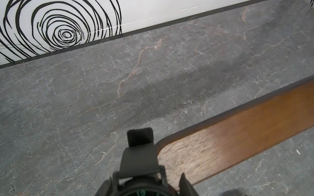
How far does the camera sit from the stand at 259,127 in inches? Answer in JSON.
Answer: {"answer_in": 6.5}
does point 247,82 sit closer to the lens than point 31,183 does
Answer in JSON.
Answer: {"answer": false}
Farther one, point 69,195 or point 66,49? Answer in JSON.
Answer: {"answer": "point 66,49"}
How far away from the viewer does point 215,146 sit in inches? Answer in JSON.
Answer: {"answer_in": 6.0}
Which lies at the greater depth: point 109,185 or point 279,165? Answer in JSON.
Answer: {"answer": "point 279,165"}
